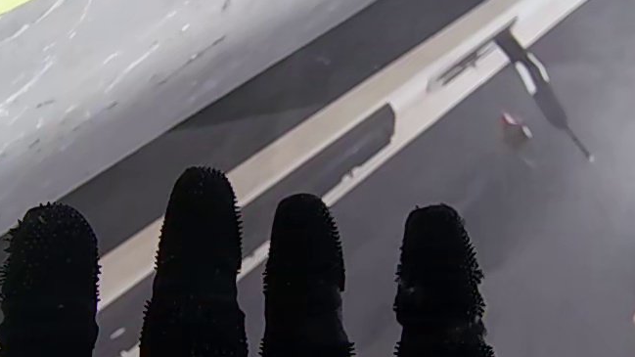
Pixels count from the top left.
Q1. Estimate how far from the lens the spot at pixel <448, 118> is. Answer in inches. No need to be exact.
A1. About 30 in.

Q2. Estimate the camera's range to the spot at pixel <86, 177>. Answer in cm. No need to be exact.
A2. About 49 cm.

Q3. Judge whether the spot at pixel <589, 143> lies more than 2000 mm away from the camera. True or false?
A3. False.

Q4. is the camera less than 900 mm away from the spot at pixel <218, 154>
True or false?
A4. True.

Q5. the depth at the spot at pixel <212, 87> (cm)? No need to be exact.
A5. About 55 cm.

